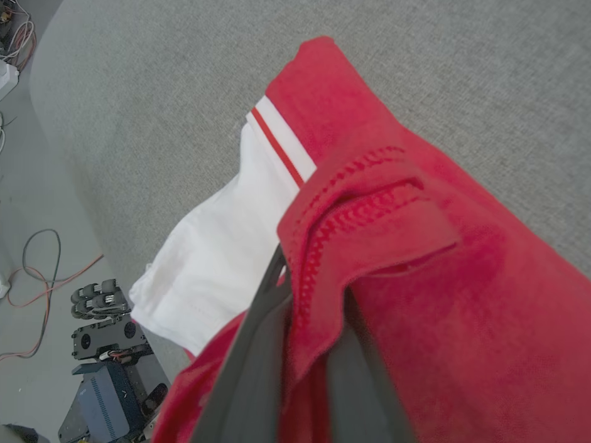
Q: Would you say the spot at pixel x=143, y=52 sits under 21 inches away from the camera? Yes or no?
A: Yes.
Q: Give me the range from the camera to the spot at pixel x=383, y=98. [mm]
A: 156 millimeters.
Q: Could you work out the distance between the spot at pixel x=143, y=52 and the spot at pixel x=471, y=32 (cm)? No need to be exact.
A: 25 centimeters.
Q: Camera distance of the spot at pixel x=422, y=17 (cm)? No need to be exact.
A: 15 centimeters.
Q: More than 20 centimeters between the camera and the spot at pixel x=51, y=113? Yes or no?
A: Yes.
